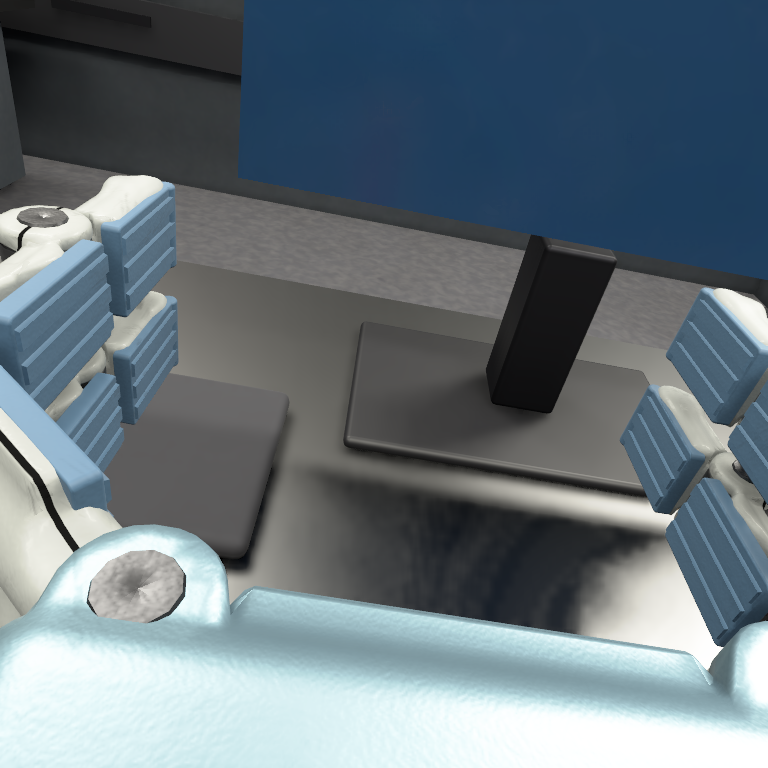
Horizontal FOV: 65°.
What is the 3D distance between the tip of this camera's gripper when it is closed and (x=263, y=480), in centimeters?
30.7

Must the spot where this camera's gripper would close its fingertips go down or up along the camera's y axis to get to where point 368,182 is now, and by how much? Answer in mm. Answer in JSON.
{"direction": "up", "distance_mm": 133}

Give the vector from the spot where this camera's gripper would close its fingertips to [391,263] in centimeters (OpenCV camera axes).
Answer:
(2.3, -51.2, 246.6)

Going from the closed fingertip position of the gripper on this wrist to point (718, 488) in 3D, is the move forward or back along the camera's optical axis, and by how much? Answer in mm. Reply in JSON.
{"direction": "back", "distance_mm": 24}

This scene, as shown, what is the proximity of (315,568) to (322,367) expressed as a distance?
232 mm

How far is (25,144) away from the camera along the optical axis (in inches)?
111.80

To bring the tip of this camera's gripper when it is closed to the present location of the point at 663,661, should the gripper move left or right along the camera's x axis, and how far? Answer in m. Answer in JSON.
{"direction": "right", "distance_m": 0.017}

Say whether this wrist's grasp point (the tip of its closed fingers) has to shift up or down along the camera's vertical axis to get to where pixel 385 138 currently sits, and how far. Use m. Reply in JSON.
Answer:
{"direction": "up", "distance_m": 0.158}

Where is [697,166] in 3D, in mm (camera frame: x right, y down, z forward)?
(221, -153, 422)

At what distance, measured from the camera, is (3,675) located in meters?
0.042

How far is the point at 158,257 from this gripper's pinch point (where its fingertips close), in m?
0.063

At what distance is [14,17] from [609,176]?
117.63 inches

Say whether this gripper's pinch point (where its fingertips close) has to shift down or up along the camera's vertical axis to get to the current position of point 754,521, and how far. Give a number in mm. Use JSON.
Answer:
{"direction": "down", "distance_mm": 41}

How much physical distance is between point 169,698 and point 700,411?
0.140 m

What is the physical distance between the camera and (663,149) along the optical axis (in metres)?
0.417

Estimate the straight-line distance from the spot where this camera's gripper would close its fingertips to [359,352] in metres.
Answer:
0.446

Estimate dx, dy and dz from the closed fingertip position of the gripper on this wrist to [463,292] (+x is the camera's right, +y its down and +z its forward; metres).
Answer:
(0.323, -0.369, 2.359)

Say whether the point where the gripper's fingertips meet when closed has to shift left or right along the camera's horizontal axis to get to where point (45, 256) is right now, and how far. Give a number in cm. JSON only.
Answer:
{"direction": "left", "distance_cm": 6.3}

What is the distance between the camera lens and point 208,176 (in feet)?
9.476

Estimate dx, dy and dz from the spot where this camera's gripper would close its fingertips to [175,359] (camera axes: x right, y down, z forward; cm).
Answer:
(-6.3, 0.8, 0.4)
